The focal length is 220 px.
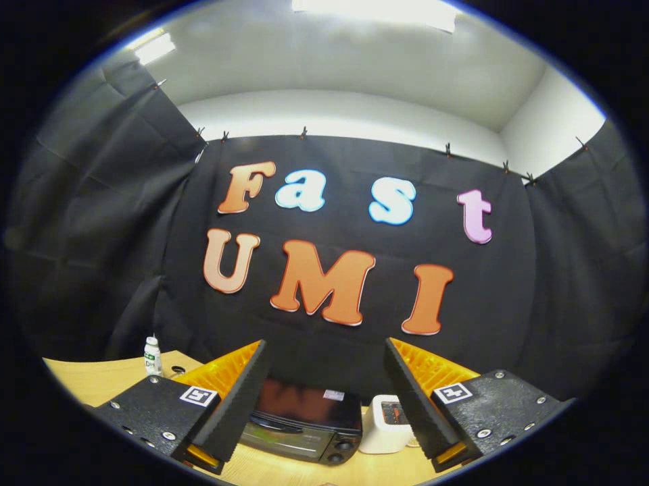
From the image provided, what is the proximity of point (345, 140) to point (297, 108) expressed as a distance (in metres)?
1.111

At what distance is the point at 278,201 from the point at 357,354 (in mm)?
753

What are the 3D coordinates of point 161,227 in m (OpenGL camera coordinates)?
(-0.816, 0.102, -0.893)

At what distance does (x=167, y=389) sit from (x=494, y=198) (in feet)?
3.836

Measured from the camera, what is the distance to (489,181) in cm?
82.2

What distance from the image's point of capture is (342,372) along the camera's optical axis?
2.100 ft

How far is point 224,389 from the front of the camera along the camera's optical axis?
0.073m

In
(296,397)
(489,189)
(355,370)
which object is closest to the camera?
(296,397)

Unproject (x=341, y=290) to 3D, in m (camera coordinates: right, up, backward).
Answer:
(0.059, -0.186, -0.738)

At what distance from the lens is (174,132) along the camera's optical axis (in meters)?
0.902

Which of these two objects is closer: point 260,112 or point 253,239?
point 253,239

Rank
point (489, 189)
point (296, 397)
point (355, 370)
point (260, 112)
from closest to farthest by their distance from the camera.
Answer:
point (296, 397)
point (355, 370)
point (489, 189)
point (260, 112)

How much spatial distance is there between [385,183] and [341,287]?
52.0 centimetres

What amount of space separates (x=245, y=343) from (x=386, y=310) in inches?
21.49

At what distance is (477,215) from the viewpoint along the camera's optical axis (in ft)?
2.526

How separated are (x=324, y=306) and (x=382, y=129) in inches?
62.69

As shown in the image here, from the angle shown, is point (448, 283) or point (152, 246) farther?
point (152, 246)

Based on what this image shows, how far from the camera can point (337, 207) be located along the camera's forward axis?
2.819 feet

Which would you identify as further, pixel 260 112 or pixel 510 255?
pixel 260 112

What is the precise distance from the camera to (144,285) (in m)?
0.801

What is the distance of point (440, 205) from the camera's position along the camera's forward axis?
808mm

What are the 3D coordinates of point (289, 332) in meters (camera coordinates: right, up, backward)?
(-0.126, -0.362, -0.717)

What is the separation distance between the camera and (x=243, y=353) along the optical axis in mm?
114
